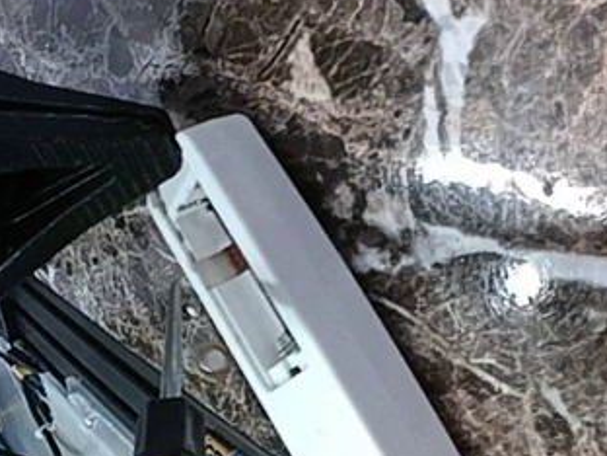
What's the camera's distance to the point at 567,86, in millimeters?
100 mm
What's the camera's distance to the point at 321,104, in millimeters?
142 mm
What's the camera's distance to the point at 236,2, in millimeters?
150 mm
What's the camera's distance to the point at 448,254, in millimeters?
130 mm
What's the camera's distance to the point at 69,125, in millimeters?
143 mm
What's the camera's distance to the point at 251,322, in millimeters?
153 mm
